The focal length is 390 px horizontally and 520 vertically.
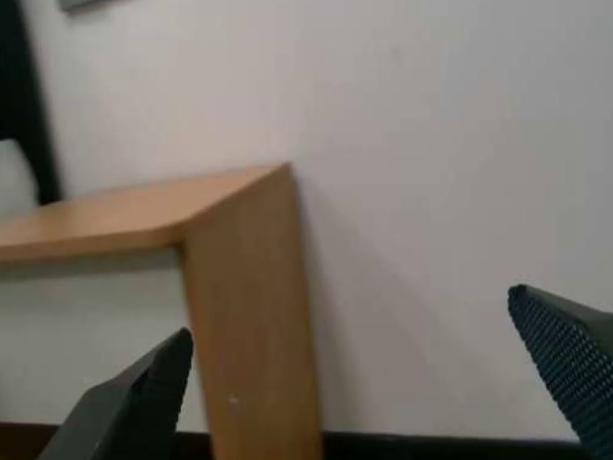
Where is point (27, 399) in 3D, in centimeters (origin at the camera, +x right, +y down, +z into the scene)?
(-31.0, 14.1, 43.5)

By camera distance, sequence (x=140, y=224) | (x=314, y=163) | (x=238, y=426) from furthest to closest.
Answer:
(x=314, y=163), (x=238, y=426), (x=140, y=224)

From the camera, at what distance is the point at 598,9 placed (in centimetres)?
48.7

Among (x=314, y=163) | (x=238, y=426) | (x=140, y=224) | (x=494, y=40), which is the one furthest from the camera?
(x=314, y=163)

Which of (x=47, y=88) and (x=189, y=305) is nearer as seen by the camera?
(x=189, y=305)

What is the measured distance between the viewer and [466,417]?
25.25 inches

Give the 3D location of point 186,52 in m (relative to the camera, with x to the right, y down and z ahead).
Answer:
(-0.194, -0.216, 0.655)

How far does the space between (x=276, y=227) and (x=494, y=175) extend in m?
0.322

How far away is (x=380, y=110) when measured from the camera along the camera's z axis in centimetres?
58.7

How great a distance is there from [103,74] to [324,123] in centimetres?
40.1

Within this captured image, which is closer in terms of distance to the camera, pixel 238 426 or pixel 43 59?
pixel 238 426

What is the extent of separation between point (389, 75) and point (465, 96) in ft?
0.361

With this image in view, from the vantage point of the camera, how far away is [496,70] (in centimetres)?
53.4

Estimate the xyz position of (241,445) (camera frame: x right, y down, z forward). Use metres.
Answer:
(-0.071, 0.177, 0.419)

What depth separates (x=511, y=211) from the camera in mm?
561

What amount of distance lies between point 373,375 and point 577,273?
0.341 m

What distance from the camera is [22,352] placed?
16.51 inches

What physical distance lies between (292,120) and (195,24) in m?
0.194

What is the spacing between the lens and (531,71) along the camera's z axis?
0.522 metres

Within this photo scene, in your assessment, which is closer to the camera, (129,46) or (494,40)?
(494,40)

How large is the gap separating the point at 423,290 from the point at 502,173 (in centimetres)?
17.8

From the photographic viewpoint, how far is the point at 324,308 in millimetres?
674

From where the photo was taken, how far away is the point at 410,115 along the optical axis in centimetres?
57.7
